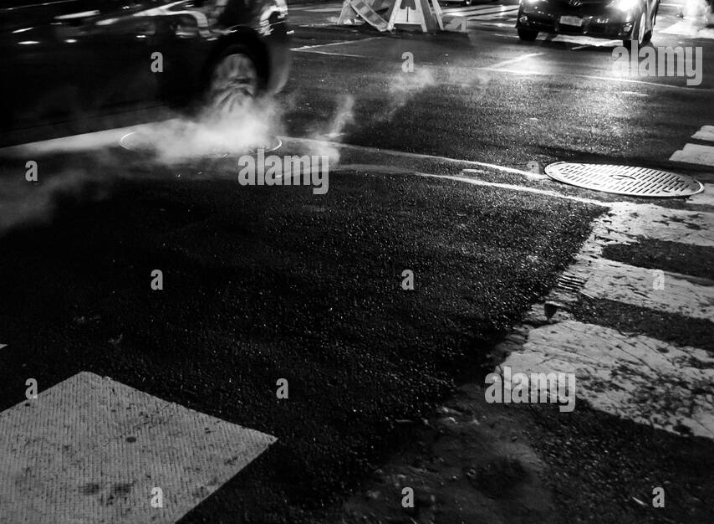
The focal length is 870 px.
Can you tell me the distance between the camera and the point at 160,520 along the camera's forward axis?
2577 millimetres

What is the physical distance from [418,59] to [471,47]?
270 centimetres

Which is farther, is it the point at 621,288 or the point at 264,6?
the point at 264,6

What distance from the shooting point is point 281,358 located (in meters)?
3.64

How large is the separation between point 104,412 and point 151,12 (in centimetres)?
401

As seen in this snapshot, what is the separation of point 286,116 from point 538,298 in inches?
194

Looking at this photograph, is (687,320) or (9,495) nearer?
(9,495)

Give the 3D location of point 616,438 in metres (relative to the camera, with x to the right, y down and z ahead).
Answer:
(0.92, 0.62, 3.24)

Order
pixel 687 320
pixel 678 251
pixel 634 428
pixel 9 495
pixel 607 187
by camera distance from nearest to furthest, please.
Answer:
pixel 9 495, pixel 634 428, pixel 687 320, pixel 678 251, pixel 607 187

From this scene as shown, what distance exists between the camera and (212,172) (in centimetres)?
650

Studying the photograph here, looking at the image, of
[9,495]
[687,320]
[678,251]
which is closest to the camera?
[9,495]

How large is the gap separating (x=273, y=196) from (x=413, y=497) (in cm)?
347

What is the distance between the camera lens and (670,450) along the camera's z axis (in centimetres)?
318

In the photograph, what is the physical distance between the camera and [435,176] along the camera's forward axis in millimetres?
6711

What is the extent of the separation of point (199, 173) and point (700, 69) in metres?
11.1

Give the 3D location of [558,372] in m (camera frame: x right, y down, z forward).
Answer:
(0.82, 0.45, 3.71)

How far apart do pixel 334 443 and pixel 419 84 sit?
8.68 meters

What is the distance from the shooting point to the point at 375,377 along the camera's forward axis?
3535mm

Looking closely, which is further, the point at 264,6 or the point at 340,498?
the point at 264,6

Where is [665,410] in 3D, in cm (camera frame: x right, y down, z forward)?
(116, 56, 346)

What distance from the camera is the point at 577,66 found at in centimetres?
1423

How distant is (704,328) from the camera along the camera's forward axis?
4.26 m

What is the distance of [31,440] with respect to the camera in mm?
2938
